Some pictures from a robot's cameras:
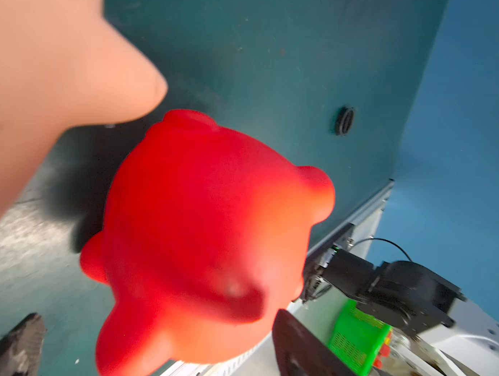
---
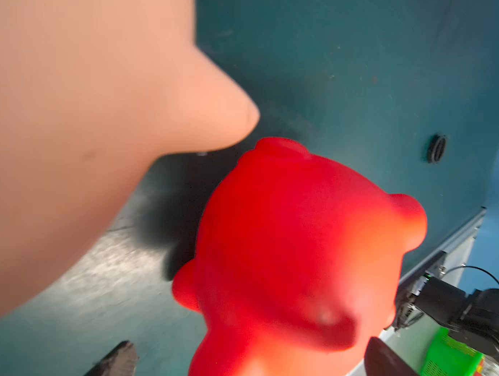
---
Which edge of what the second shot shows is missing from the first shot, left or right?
Left
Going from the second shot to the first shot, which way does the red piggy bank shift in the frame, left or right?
Left
